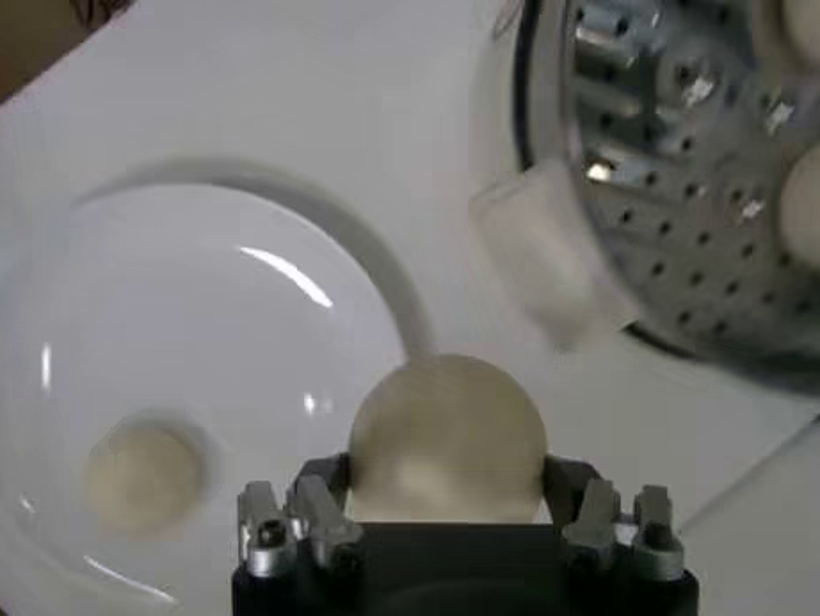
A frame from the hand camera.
Query: How wide is the white plate at x=187, y=312 from the gripper's point of view? No need to be exact. Tell me briefly.
Result: The width across the white plate at x=187, y=312 works out to 33 centimeters.
Query: If I'm looking through this camera, how far away is the white plate at x=187, y=312? No need to be exact. Tell me briefly.
Result: In this image, the depth of the white plate at x=187, y=312 is roughly 44 centimeters.
